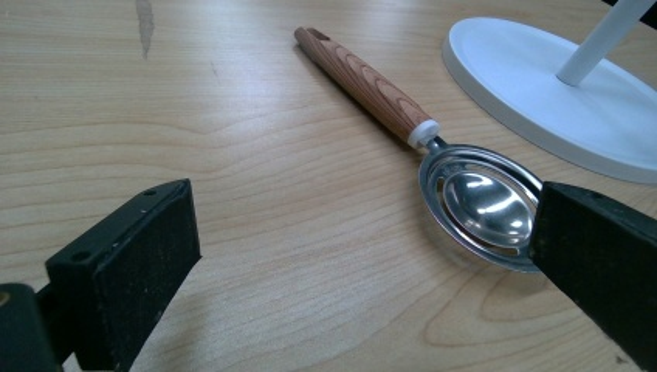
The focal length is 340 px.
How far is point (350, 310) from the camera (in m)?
0.12
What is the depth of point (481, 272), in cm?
14.2
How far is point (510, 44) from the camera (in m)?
0.30
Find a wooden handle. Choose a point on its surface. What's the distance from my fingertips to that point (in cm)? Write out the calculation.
Where the fingertips would meet: pixel (358, 192), depth ≈ 11.2 cm
Wooden handle: pixel (377, 95), depth ≈ 18.3 cm
Ahead = object depth − fingertip depth = 18.3 − 11.2 = 7.1 cm
Right of the fingertips ≈ 1.7 cm
Down from the fingertips ≈ -5.1 cm
Straight-line distance = √(ahead² + right² + down²) = √(7.1² + 1.7² + (-5.1)²) = 8.9 cm
